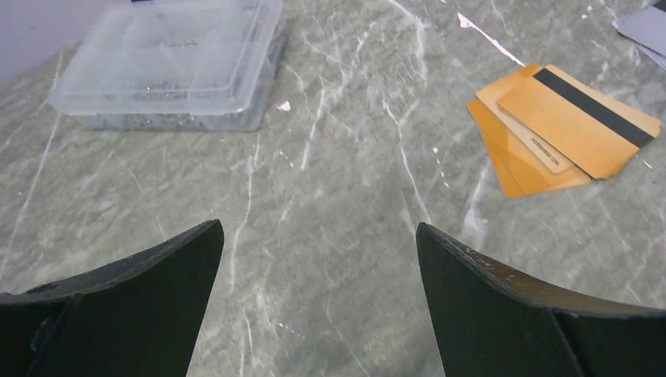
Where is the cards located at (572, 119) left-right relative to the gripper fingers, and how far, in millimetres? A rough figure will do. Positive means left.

-172

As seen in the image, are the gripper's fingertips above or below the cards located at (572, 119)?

below

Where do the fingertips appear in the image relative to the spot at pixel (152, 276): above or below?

above

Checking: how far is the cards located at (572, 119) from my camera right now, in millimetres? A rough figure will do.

233

